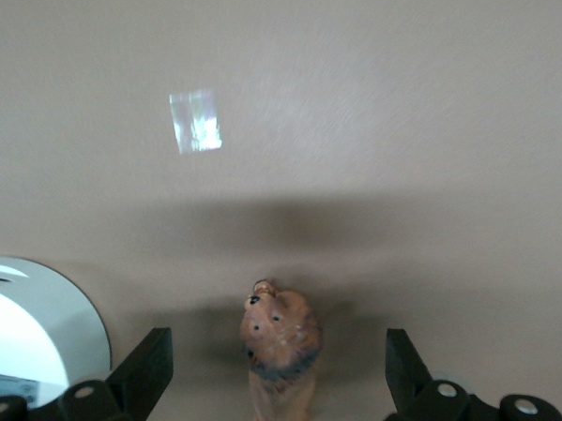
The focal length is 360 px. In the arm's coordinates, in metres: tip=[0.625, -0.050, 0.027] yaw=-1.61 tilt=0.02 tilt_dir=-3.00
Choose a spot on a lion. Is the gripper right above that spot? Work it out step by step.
Lion: pixel (278, 345)
Going straight down, the gripper lands at: (280, 337)
Offset right in the image: about 0.002 m
Offset up in the image: about 0.010 m (measured parallel to the ground, though from here the point appears below the landing spot)
Image right, in the arm's axes = (cos(yaw), sin(yaw)) = (cos(-1.61), sin(-1.61)) = (-0.039, -0.999)
Image up, in the arm's axes = (-sin(yaw), cos(yaw)) = (0.999, -0.039)
Move = offset right * image right + offset up * image up = 0.002 * (-0.039, -0.999) + 0.010 * (0.999, -0.039) = (0.010, -0.002) m
New position = tip + move = (0.625, -0.050) + (0.010, -0.002) = (0.635, -0.052) m
Distance to move = sqrt(0.010^2 + (-0.002)^2) = 0.010 m
Lined up (within 0.02 m)? 0.010 < 0.02, so yes
